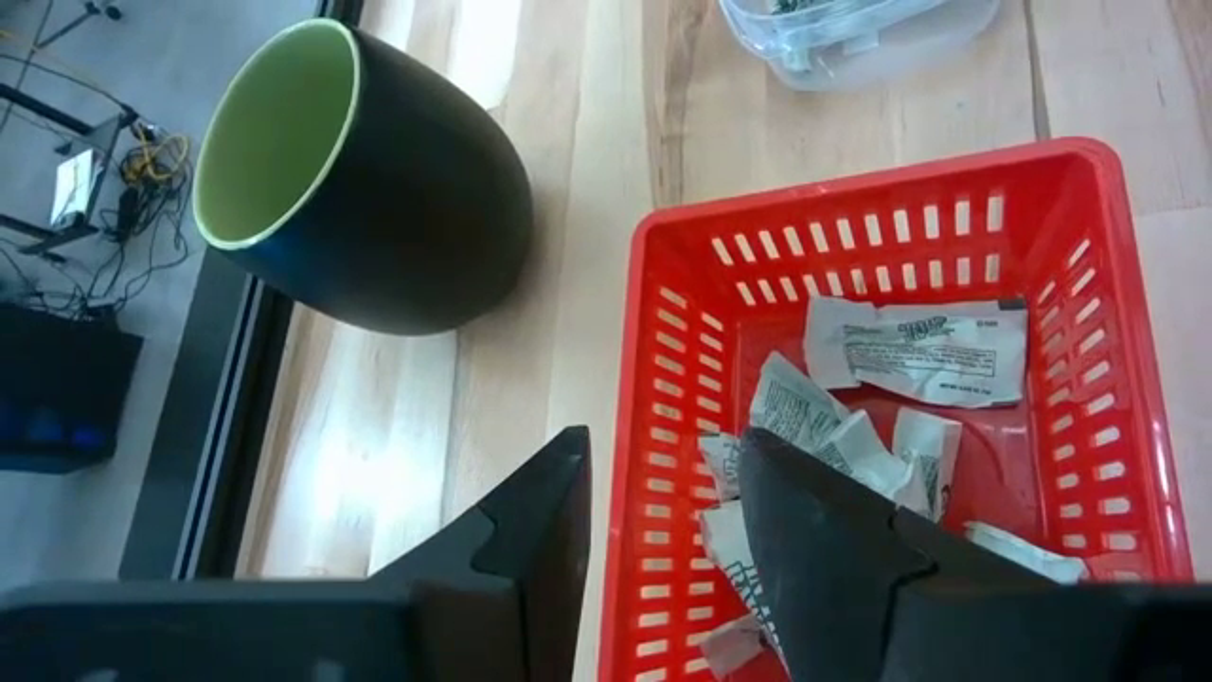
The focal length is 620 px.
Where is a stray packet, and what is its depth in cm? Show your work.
Pixel: (940, 353)
Edge pixels: (915, 398), (916, 305)
Size in pixels = √((916 - 915)² + (398 - 305)²) = 93 px
Actual size ≈ 2.8 cm
Distance = focal length · actual size / size in pixels = 620 · 2.8 / 93 = 18.7 cm
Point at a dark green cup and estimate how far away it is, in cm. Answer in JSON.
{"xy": [364, 190], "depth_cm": 18.8}
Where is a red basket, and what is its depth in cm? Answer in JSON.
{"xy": [998, 224], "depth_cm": 15.5}
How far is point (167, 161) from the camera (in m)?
2.426
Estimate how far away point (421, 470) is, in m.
0.268
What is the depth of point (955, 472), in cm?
17.0
